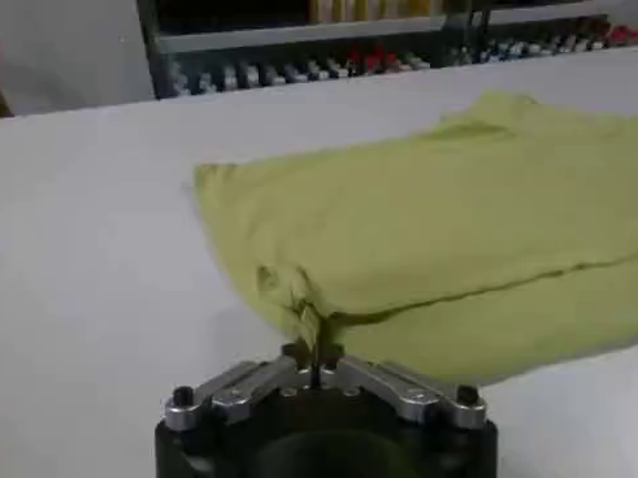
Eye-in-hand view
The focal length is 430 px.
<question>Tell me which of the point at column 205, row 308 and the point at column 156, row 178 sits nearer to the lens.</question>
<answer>the point at column 205, row 308</answer>
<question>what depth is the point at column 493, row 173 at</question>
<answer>approx. 15.9 inches</answer>
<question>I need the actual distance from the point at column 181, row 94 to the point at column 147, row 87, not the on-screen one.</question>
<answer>approx. 21.5 inches</answer>
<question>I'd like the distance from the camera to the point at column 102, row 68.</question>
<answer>approx. 63.9 inches</answer>
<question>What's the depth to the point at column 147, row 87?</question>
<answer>approx. 67.4 inches</answer>
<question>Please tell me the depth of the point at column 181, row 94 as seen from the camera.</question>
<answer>approx. 50.4 inches</answer>
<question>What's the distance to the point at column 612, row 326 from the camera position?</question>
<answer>approx. 10.3 inches</answer>
